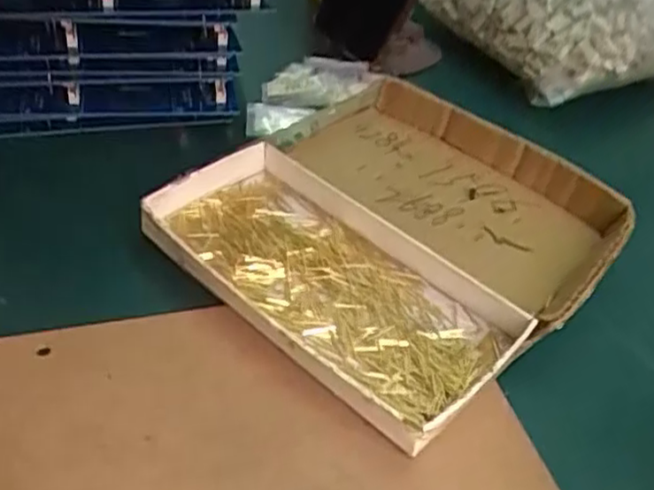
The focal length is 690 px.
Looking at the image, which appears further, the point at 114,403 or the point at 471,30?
the point at 471,30

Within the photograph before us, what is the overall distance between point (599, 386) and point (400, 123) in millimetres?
208

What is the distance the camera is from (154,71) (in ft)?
1.508

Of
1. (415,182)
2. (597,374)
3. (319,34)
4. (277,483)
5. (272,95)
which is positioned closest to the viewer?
(277,483)

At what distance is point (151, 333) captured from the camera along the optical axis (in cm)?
32.8

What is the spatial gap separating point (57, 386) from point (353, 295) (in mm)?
146

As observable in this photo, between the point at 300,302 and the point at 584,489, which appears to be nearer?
the point at 584,489

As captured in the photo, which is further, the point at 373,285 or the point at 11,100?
the point at 11,100

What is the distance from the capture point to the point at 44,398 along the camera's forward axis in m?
0.296

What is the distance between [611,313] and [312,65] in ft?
0.889

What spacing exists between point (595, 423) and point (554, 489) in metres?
0.053

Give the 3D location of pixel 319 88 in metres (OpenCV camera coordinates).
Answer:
(-0.006, -0.112, 0.498)

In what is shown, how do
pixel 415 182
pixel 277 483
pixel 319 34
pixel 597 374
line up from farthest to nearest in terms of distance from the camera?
pixel 319 34, pixel 415 182, pixel 597 374, pixel 277 483

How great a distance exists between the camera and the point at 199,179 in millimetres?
405

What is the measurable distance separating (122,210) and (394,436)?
0.939ft

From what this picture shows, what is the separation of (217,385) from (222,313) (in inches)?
1.66

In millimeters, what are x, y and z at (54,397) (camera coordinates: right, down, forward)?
(-118, 66, 297)

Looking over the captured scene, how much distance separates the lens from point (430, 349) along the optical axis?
33.0 cm

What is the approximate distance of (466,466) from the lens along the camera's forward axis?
0.290 metres

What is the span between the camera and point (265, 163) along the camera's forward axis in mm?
418

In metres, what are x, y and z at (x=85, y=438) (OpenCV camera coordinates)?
(-0.100, 0.080, 0.284)

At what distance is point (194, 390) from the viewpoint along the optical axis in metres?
0.306

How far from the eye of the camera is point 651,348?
36.7 cm
